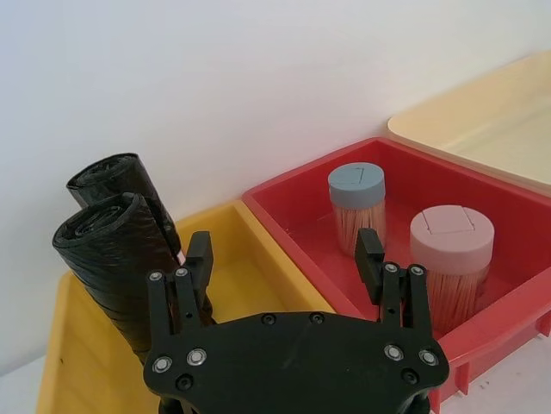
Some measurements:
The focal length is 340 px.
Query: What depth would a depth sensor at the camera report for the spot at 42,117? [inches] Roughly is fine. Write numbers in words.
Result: ten inches
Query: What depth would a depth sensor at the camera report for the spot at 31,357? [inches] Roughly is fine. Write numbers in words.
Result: thirteen inches
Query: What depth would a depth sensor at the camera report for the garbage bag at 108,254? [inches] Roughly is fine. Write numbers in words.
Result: six inches
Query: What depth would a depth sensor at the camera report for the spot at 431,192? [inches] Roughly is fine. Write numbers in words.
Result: fourteen inches
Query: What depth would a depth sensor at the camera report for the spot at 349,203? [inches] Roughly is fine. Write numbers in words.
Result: twelve inches
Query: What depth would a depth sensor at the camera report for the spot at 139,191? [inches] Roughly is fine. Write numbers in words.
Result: nine inches
